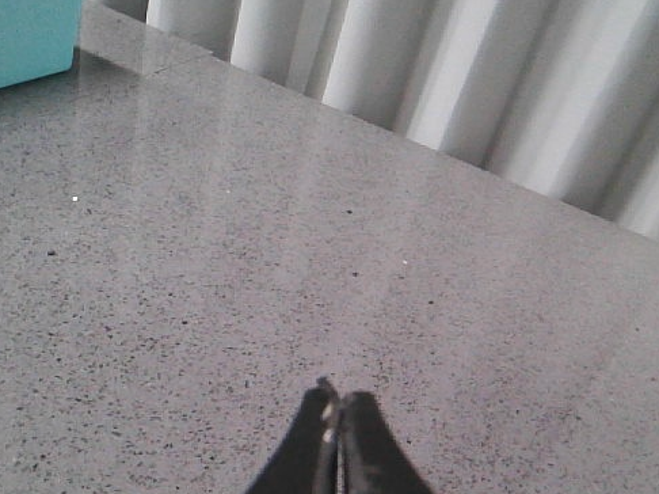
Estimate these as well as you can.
Depth comparison between the surface at (136,21) and the surface at (549,3): which is farther?
A. the surface at (549,3)
B. the surface at (136,21)
B
how far away is the surface at (60,196) from the surface at (549,3)
A. 30.8 cm
B. 49.0 cm
B
So how far away from us is the surface at (60,196) in this picture?
A. 47.5 cm
B. 82.2 cm
C. 27.5 cm
A
From the camera's point of view, is the surface at (240,154) or the surface at (303,99) farther away?
A. the surface at (240,154)
B. the surface at (303,99)
B
What's the depth of the surface at (528,61) in this frame?
A. 68.8 cm
B. 34.6 cm
C. 17.4 cm
D. 136.7 cm
A
Quick one: depth of the surface at (368,98)?
A. 123.3 cm
B. 74.0 cm
C. 26.7 cm
D. 44.4 cm
B
Now find how far the surface at (303,99) is from the surface at (528,61).
A. 24.5 cm
B. 12.4 cm
A
